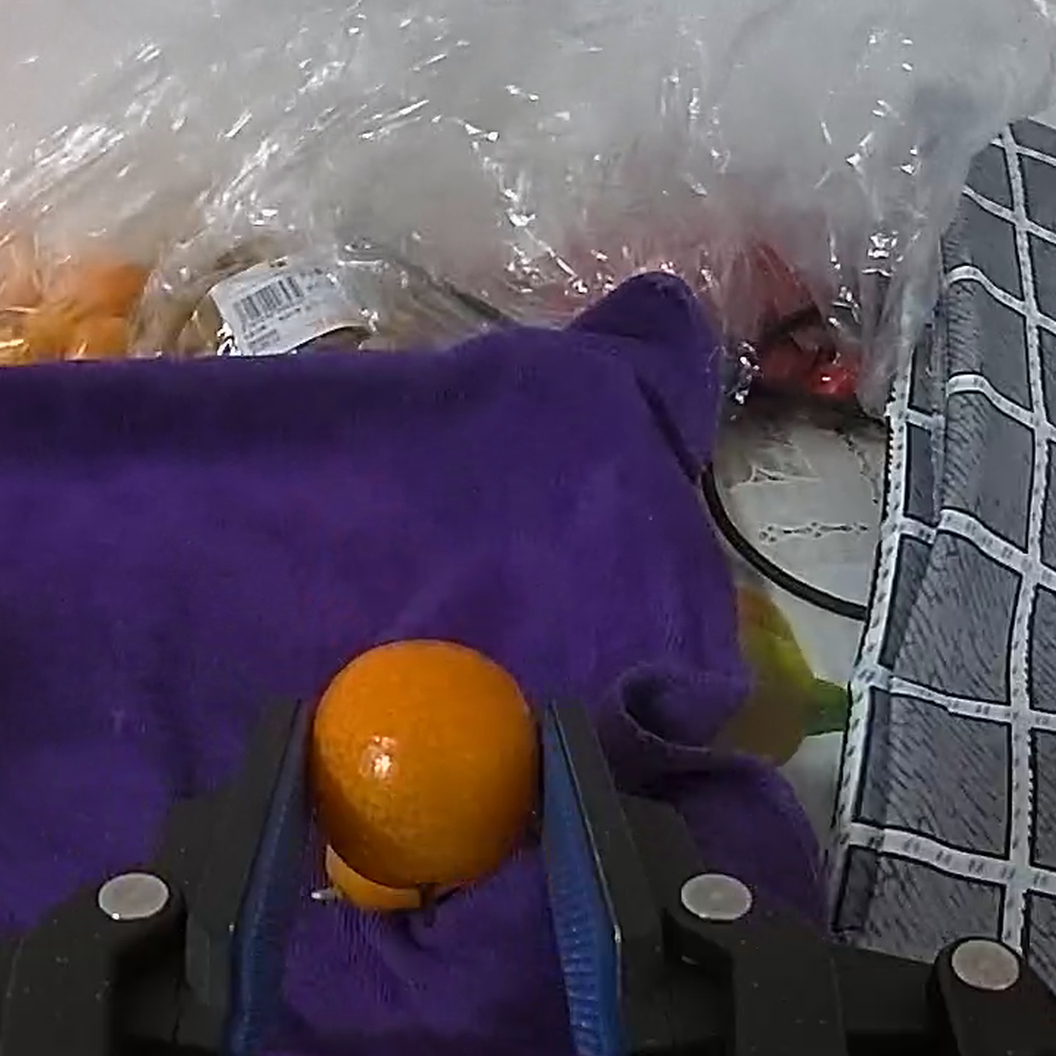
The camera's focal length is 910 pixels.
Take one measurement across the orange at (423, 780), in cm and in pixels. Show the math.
Physical size ≈ 3.2 cm
Opposite edges: (423, 641), (423, 886)
Size in pixels = 886 - 641 = 245 px
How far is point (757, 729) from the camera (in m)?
0.201
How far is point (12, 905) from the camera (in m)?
0.171
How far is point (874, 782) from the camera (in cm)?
16.3
